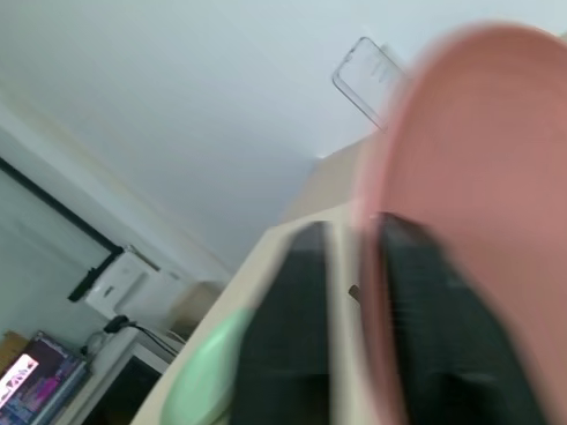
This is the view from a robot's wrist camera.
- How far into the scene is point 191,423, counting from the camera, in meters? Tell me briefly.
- The distance between the lens and point 191,423 is 0.600 meters.
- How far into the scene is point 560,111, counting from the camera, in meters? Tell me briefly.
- The distance between the lens and point 560,111 is 0.161 meters.
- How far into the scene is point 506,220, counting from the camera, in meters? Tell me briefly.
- The distance between the lens and point 506,220 is 0.141 meters.
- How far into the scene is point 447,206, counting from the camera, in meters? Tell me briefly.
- The distance between the lens and point 447,206 is 0.128 meters.
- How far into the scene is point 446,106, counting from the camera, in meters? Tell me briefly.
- The distance between the lens and point 446,106 is 0.135 meters.
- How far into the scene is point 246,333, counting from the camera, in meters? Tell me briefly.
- The distance between the lens and point 246,333 is 0.069 meters.
